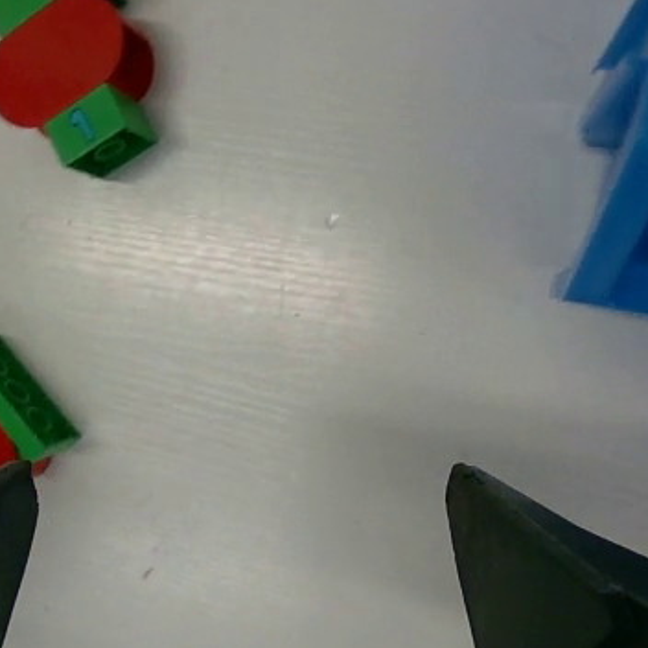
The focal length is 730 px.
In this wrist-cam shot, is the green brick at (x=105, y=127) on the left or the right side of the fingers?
Should be left.
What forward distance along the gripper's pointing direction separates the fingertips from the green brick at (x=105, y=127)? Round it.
7 inches more.
